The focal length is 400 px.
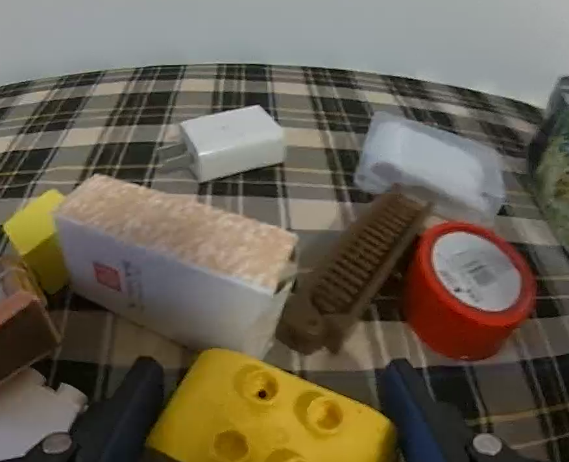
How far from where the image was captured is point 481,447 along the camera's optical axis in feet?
0.23

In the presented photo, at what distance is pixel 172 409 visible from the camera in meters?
0.09

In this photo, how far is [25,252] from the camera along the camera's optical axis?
124 mm

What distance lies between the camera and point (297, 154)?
226mm

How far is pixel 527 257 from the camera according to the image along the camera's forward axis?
0.616 feet

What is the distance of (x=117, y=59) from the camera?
30.3cm

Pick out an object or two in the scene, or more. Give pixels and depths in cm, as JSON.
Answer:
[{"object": "red tape roll", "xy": [470, 291], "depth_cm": 13.5}, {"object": "small yellow block", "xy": [41, 236], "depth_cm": 12.9}, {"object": "brown comb", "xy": [356, 275], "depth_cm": 14.8}, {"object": "white charger", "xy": [233, 142], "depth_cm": 19.3}, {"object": "yellow toy brick", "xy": [281, 450], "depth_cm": 8.1}, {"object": "white box", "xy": [178, 268], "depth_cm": 10.7}]

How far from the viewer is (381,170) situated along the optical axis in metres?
0.19

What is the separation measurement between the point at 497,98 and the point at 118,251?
385mm

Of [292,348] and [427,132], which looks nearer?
[292,348]

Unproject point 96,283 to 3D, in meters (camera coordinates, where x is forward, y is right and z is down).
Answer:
(0.129, -0.066, 0.018)

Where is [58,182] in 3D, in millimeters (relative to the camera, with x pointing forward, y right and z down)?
(192, -123, -29)

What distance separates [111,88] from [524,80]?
1.293ft

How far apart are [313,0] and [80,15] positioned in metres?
0.20

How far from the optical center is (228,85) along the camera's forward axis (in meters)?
0.28

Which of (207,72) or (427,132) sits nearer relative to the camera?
(427,132)

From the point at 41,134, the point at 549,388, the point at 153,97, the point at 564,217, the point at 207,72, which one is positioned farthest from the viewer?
the point at 207,72
